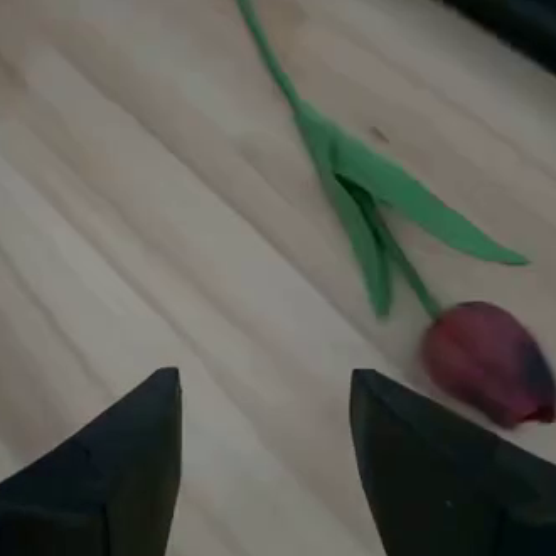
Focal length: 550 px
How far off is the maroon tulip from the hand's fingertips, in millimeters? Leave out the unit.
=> 106
